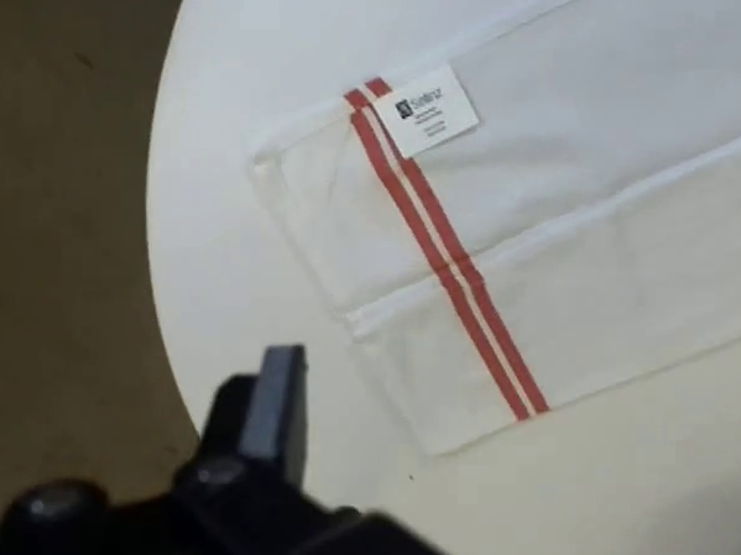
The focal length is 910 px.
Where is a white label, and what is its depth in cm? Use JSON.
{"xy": [424, 111], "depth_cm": 54.2}
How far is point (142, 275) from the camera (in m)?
1.50
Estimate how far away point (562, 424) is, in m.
0.67
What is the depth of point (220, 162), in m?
0.56
